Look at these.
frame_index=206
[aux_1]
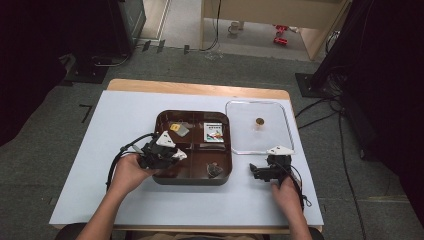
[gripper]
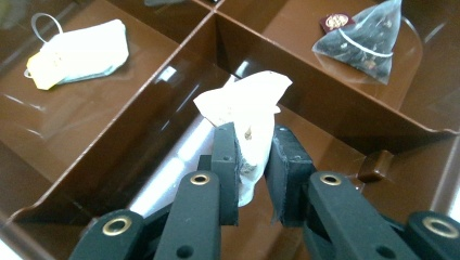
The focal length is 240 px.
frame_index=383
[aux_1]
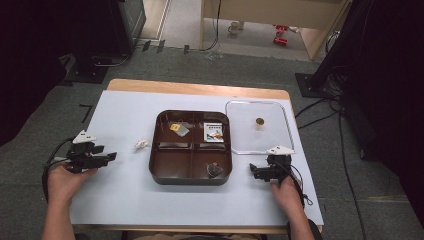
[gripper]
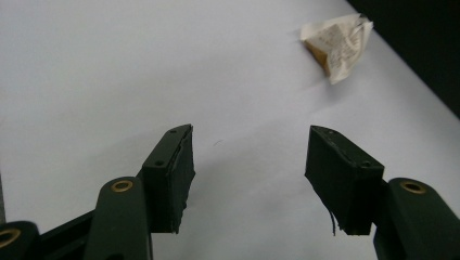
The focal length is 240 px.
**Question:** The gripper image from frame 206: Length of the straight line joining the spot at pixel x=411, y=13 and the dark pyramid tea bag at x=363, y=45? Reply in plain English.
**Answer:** Best guess: 6.2cm.

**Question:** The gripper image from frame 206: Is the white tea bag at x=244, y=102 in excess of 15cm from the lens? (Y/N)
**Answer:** N

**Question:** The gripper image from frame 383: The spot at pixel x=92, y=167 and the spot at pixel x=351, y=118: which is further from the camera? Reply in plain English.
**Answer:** I think the spot at pixel x=351, y=118.

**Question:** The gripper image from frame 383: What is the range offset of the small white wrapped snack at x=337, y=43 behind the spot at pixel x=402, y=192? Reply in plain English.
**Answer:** Looks like 7.9cm.

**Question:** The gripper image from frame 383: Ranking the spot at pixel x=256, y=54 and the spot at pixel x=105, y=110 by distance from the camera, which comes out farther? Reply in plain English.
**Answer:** The spot at pixel x=256, y=54.

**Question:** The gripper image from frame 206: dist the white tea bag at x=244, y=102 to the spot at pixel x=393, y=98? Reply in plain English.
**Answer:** My estimate is 12.6cm.

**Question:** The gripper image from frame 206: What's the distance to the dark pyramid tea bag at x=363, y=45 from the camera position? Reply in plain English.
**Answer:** Looks like 15.5cm.

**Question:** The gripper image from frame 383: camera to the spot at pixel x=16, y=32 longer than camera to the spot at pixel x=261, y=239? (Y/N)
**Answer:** Y

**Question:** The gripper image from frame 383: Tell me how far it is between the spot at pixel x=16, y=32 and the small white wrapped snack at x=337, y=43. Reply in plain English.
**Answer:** Somewhere around 20.6cm.

